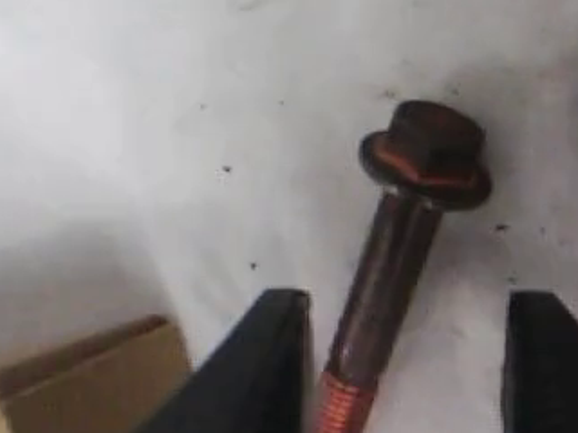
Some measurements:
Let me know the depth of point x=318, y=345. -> 16.8 centimeters
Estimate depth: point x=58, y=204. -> 20.0 centimeters
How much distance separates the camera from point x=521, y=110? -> 13.4 centimeters
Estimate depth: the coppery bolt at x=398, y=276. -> 14.4 centimeters
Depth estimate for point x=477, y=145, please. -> 13.2 centimeters
